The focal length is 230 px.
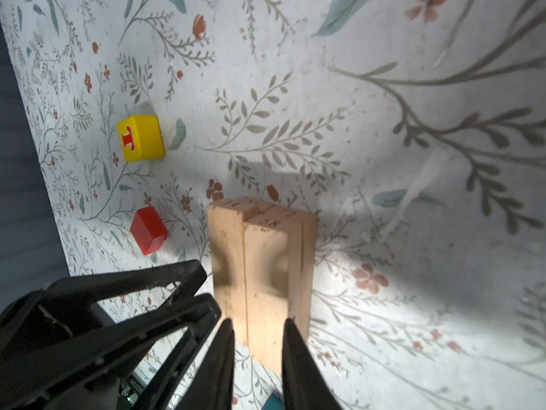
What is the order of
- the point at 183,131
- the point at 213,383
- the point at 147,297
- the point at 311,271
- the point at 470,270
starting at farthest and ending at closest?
the point at 147,297 → the point at 183,131 → the point at 311,271 → the point at 470,270 → the point at 213,383

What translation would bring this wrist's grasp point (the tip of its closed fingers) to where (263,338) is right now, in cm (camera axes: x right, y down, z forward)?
(0.2, 1.5, 2.4)

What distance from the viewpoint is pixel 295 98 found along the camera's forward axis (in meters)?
0.111

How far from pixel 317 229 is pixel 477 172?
0.064 metres

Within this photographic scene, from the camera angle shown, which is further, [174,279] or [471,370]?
[174,279]

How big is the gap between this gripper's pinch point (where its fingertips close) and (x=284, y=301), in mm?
18

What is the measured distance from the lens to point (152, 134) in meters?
0.169

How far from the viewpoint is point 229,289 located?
126 mm

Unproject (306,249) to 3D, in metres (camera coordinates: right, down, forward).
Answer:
(0.016, 0.020, 0.114)

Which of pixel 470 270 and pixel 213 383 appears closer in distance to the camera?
pixel 213 383

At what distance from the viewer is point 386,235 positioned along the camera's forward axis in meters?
0.104

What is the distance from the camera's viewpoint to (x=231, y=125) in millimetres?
136

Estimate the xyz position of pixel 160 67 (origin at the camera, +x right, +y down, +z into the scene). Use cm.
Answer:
(-8.2, -9.3, 15.8)

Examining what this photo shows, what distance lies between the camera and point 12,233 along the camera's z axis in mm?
418

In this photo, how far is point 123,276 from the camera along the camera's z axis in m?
0.124

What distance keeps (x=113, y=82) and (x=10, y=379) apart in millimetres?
210

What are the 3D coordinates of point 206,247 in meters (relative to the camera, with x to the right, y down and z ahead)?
(-0.052, 0.031, 0.176)

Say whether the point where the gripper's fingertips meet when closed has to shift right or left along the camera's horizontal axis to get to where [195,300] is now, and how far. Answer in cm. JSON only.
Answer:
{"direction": "left", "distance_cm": 2.9}

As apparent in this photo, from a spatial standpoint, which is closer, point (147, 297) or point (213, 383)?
point (213, 383)

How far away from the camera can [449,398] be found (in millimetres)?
106

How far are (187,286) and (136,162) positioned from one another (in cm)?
12.9

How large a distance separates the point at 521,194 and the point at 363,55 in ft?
0.229

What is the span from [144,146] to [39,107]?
32.7cm

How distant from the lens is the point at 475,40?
76 millimetres

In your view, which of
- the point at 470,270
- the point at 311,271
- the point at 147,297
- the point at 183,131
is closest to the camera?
the point at 470,270

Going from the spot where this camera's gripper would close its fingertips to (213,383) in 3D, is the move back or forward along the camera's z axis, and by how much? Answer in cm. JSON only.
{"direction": "back", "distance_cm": 3.3}

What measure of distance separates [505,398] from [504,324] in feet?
0.097
